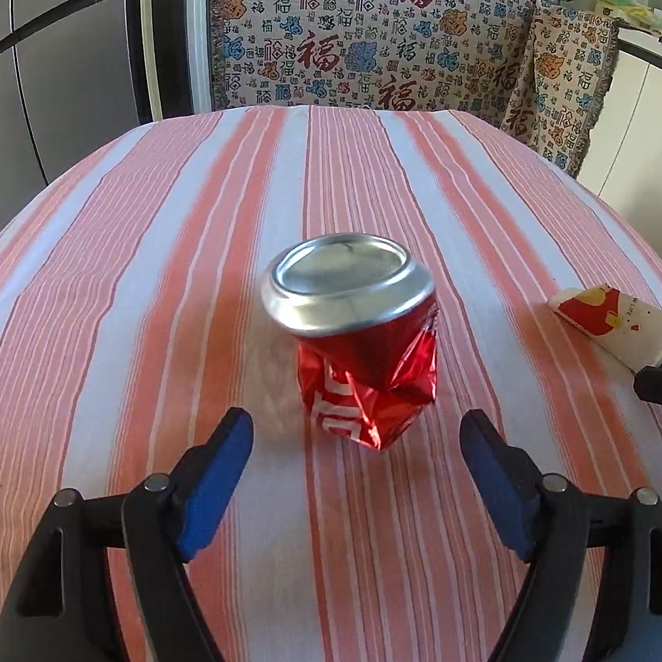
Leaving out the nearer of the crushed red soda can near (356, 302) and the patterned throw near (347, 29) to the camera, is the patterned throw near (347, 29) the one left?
yes
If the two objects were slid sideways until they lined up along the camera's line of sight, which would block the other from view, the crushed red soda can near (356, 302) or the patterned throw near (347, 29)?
the crushed red soda can
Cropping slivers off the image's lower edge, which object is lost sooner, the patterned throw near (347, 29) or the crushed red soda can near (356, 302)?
the crushed red soda can
